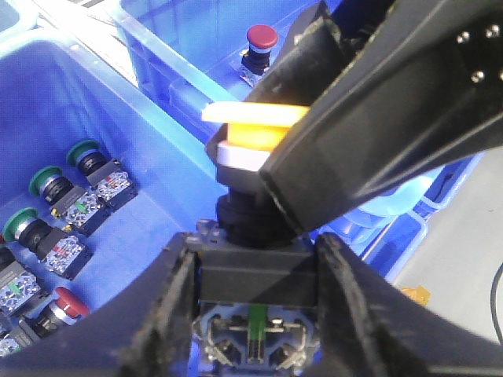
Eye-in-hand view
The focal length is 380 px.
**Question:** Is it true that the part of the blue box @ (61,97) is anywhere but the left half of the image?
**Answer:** no

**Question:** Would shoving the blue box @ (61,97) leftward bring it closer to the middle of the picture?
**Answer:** no

